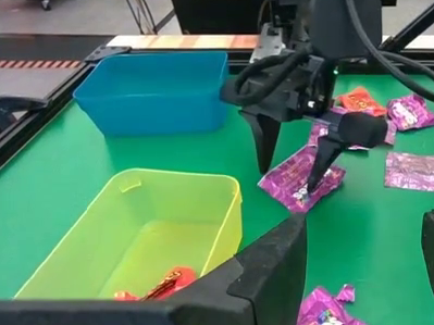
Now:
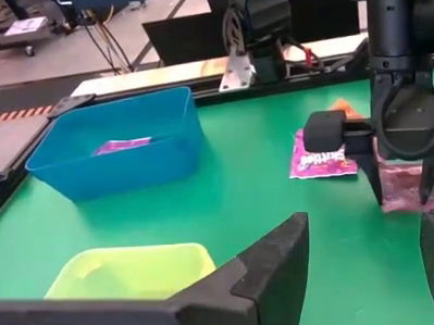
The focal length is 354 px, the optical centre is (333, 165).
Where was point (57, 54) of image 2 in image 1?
[72, 13]
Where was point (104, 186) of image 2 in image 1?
[138, 126]
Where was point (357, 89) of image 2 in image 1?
[378, 82]
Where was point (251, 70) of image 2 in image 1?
[281, 48]
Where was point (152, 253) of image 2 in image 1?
[190, 179]
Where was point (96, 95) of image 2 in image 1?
[131, 48]
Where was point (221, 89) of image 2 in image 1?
[251, 61]
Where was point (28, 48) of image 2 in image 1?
[45, 1]
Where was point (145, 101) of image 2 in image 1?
[183, 58]
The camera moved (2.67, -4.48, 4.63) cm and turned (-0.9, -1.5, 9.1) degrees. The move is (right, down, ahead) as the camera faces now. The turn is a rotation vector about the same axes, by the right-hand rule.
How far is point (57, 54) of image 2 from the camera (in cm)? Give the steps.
Match in image 1: (72, 13)
Lens distortion: too large to triangulate
Depth ≈ 315.0 cm
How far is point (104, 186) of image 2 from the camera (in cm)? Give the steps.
Match in image 1: (138, 126)
Lens distortion: small
Without the rotation = (138, 126) rotated by (0.9, 1.5, -9.1) degrees = (146, 151)
Disparity in x = 146 − 104 = 42 px
Pixels from centre = 146 − 333 = -187 px
Depth = (focal length × move right − pixels from centre × move ahead) ÷ disparity = (354 × 2.67 − (-187) × 4.63) ÷ 42 = (945.18 − (-865.81)) ÷ 42 = 1810.99 ÷ 42 = 43.1 cm
